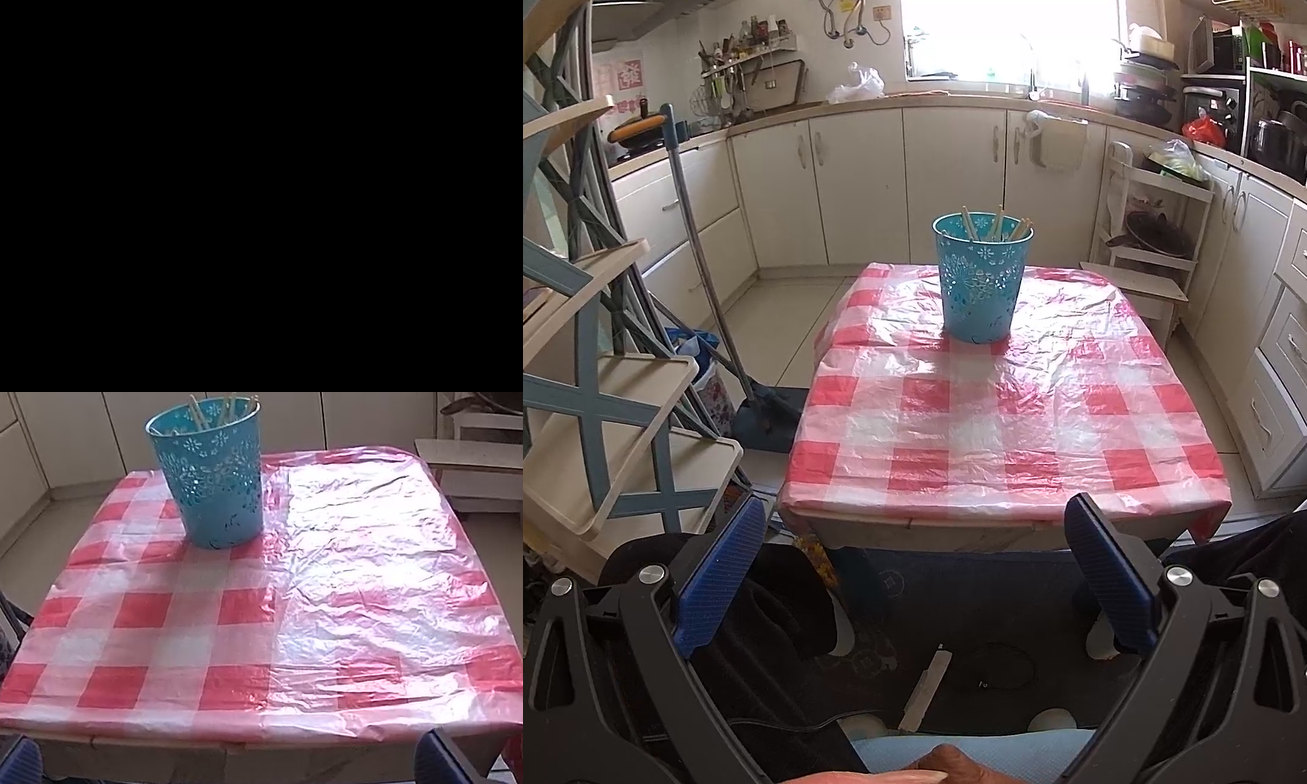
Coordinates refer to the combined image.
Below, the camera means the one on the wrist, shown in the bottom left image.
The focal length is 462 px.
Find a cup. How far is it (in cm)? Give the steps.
Position in the image: (211, 477)
Endpoints: (163, 473), (260, 470)
Size in the image = sqrt((260 - 163)^2 + (473 - 470)^2) = 97 px
Actual size: about 11.2 cm
Distance = focal length * actual size / size in the image = 462 * 11.2 / 97 = 53.3 cm
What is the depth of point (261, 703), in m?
0.37
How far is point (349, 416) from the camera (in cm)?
134.7
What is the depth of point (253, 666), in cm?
40.8
